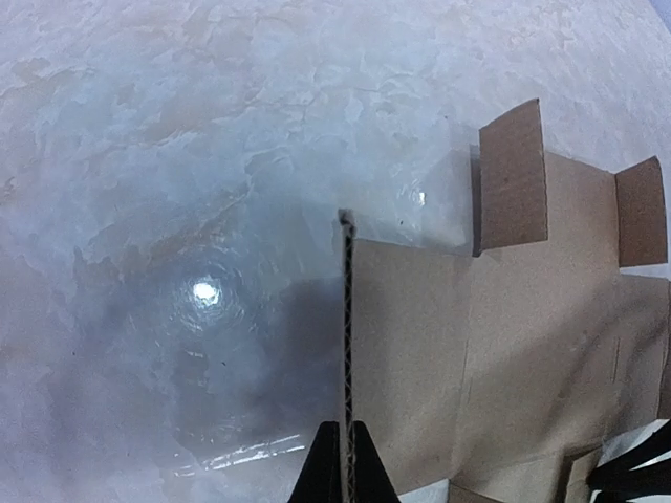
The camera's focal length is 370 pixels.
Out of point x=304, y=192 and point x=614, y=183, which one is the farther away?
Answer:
Point x=614, y=183
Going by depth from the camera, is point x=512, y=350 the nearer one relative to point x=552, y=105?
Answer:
Yes
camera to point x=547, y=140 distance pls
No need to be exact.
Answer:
18cm
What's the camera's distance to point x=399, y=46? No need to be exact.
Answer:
17cm
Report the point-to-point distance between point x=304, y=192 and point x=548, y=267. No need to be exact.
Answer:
13cm
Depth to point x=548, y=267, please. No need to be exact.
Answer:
17cm
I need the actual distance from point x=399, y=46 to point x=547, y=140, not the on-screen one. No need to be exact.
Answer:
10cm
